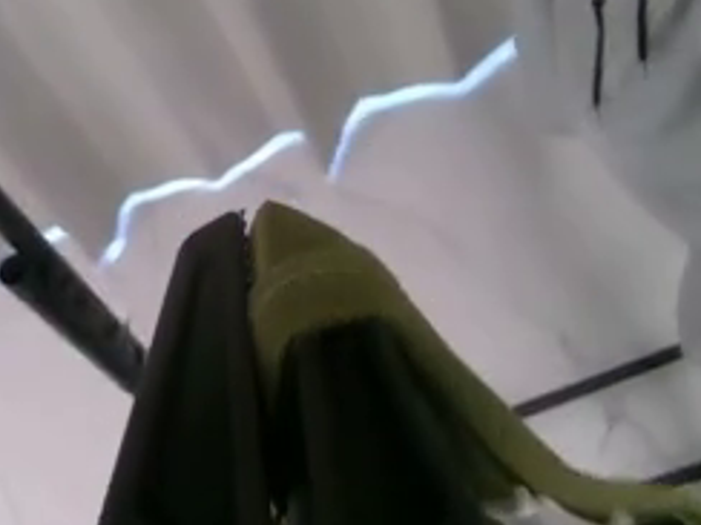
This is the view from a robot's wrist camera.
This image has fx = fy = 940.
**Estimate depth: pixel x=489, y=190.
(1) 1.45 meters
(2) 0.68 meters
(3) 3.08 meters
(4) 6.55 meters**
1

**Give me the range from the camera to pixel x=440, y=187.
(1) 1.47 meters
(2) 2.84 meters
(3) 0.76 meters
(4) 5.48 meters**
1

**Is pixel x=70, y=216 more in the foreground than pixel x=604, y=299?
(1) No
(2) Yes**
1

